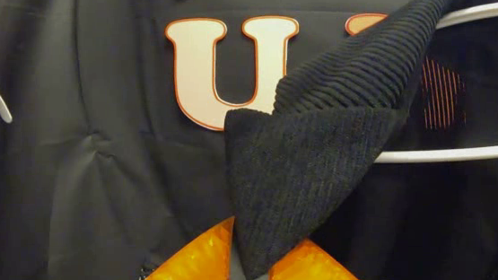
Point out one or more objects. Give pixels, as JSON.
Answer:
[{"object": "black knit garment", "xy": [340, 117]}]

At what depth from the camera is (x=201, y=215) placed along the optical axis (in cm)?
91.6

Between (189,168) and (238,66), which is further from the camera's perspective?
(189,168)

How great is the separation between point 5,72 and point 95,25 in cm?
34.2

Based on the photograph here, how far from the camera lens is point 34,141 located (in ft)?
1.999

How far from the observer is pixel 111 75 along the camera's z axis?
78.4 cm

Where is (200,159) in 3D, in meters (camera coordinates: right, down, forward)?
(-0.143, 0.068, 0.847)

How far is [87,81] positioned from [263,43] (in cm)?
56.0

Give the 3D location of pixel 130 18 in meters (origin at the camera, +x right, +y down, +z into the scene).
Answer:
(-0.373, -0.410, 0.757)

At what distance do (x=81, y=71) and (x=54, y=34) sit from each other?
163mm

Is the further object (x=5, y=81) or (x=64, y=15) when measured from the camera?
(x=64, y=15)

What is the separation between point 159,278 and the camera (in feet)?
0.286

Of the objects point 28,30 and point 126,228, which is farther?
point 126,228

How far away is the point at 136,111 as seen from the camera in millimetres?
835

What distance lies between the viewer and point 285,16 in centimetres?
64.8

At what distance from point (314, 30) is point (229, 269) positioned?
2.202ft

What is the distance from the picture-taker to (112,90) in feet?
2.611

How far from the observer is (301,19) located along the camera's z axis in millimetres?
641
